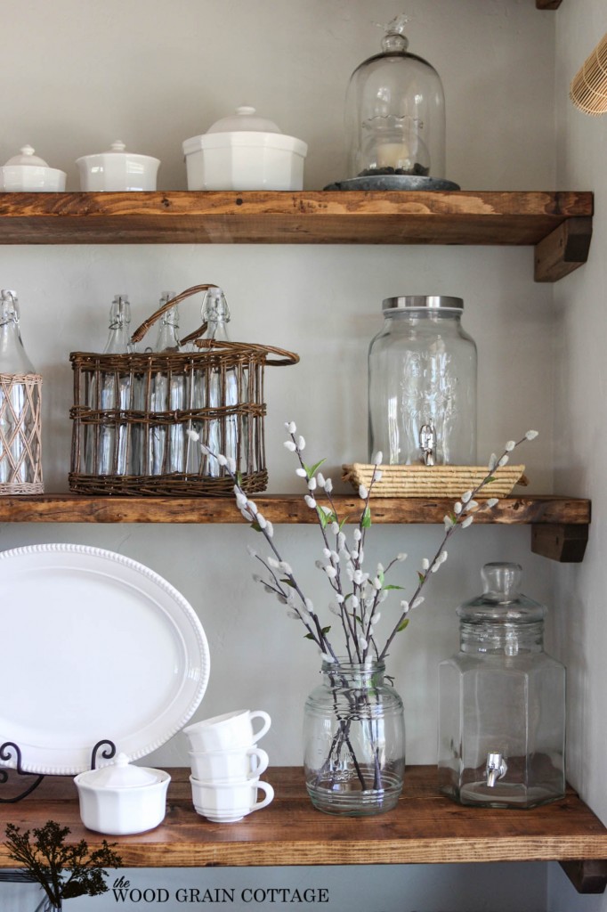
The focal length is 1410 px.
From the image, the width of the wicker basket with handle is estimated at 0.27 m.
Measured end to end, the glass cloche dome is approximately 0.25 m.
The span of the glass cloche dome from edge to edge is 0.15 m.
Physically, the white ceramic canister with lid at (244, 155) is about 0.18 m in length.
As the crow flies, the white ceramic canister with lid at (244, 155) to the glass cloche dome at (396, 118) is 0.24 m.
